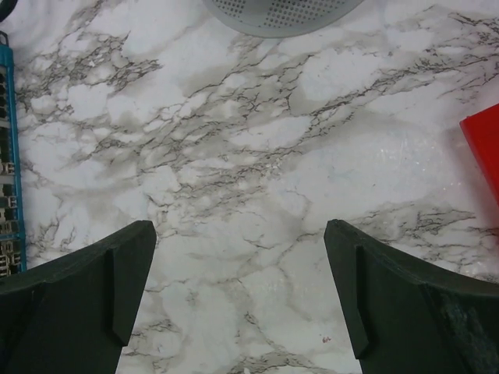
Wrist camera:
Sweeping your gaze up the frame from its lower edge, which would you notice first, the marble near [189, 125] or the white perforated spool near [266, 19]? the marble
Suppose the picture is rotated 180 degrees. Which side of the gripper would the marble near [189, 125] then be on, left or right? right
If a wiper moved rightward across the whole photo, which would it pass later, the marble near [189, 125] or the white perforated spool near [266, 19]? the white perforated spool
